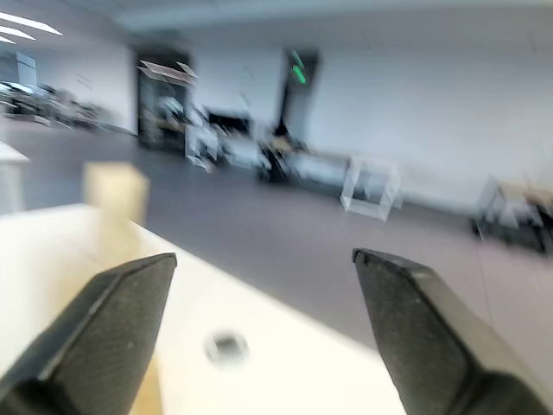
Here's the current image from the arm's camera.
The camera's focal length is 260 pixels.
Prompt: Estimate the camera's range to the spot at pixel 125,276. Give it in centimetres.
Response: 7.0 cm.

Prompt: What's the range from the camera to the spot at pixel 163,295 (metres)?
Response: 0.092 m.

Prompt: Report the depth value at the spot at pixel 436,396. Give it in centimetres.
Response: 5.8 cm.

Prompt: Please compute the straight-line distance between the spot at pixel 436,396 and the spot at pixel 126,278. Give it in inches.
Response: 3.1 in.

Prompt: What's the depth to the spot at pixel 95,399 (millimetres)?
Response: 57 mm.

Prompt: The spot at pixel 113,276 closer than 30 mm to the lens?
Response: No.

